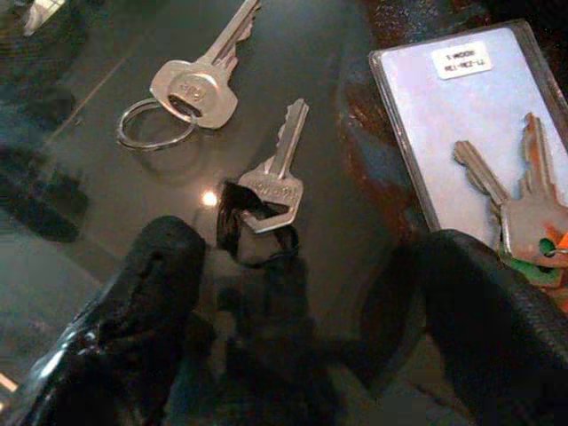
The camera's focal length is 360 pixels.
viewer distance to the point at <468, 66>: 122mm
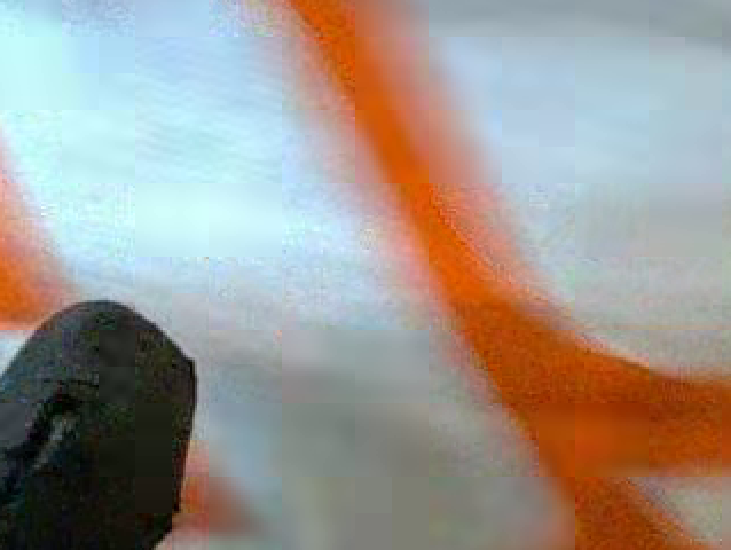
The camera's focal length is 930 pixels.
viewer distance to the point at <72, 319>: 93mm
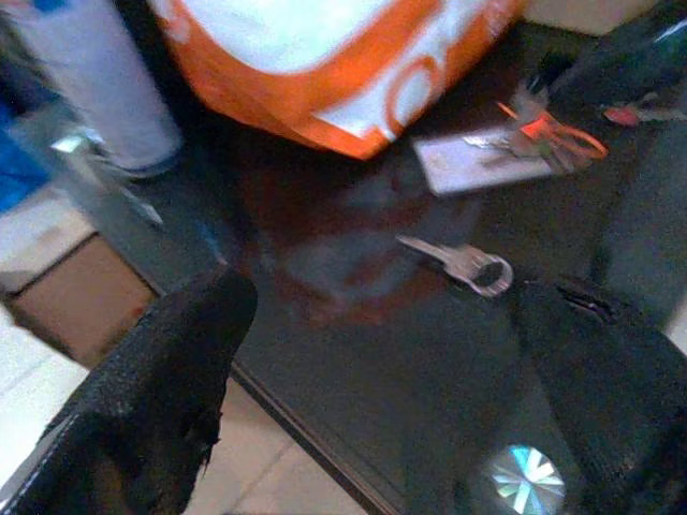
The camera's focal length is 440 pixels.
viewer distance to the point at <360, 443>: 217mm
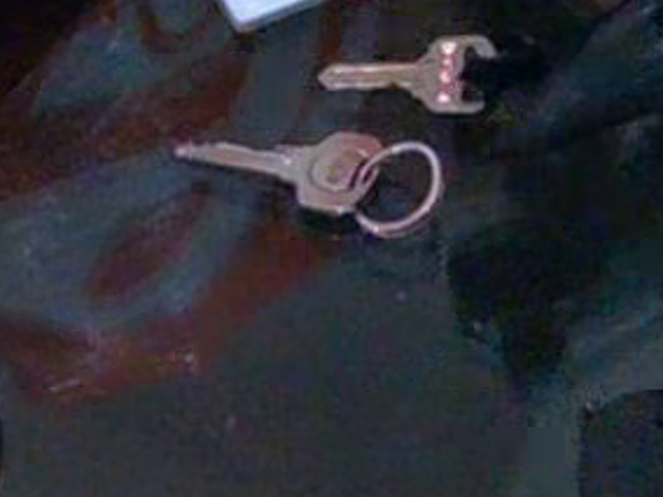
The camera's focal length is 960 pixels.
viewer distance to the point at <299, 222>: 240mm
